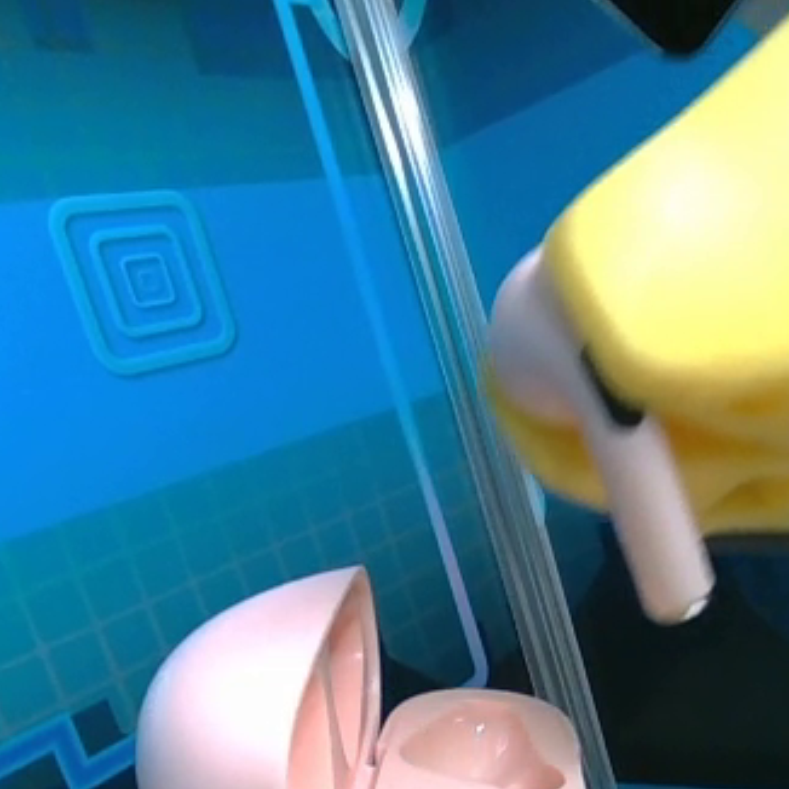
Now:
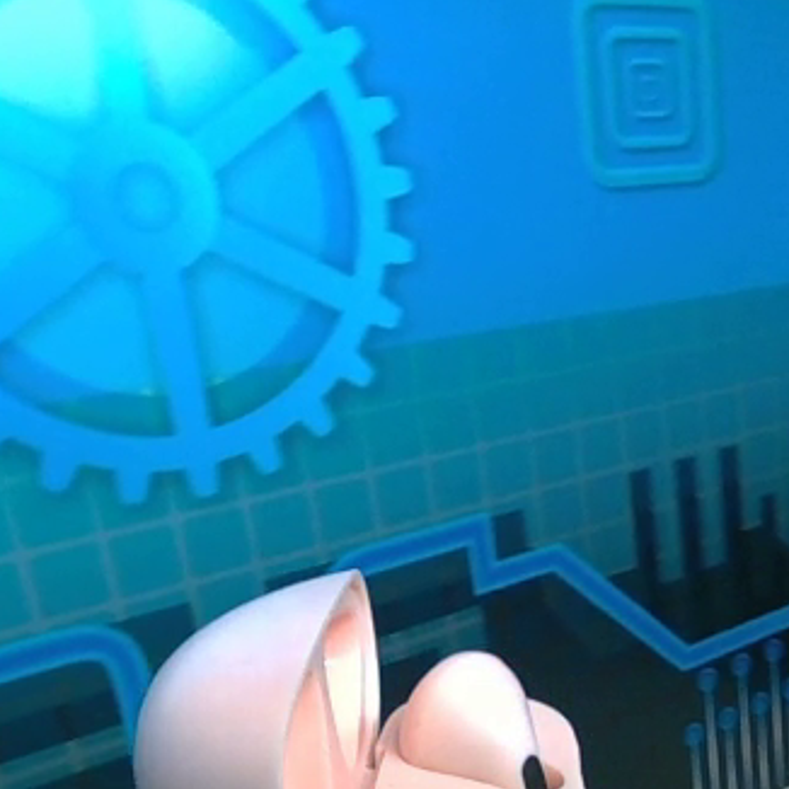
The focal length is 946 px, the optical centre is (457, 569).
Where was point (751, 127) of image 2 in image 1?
[262, 298]
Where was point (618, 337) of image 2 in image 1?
[171, 511]
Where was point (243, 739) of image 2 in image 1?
moved
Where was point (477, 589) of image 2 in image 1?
out of view
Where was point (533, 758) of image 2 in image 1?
moved
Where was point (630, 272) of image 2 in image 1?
[169, 448]
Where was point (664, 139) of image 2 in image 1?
[175, 322]
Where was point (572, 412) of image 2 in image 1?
[139, 592]
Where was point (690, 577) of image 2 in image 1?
hidden
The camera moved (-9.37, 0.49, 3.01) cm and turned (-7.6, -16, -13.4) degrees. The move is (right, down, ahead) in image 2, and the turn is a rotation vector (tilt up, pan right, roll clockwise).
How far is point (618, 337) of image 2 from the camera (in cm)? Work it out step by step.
Match in image 1: (171, 511)
Lens distortion: small
Corrected for the turn = (171, 511) rotated by (7.6, 16, 13.4) degrees = (474, 355)
Parallax in x = 474 - 618 = -144 px
Pixels from centre = 474 - 457 = 17 px
Depth = (focal length * move right - pixels from centre * move ahead) / parallax = (946 * (-9.37) - 17 * 3.01) / (-144) = (-8864.02 - 51.17) / (-144) = -8915.19 / (-144) = 61.9 cm
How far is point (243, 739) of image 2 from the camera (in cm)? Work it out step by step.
Match in image 1: it moved, so can't triangulate
Depth ~ 6.8 cm
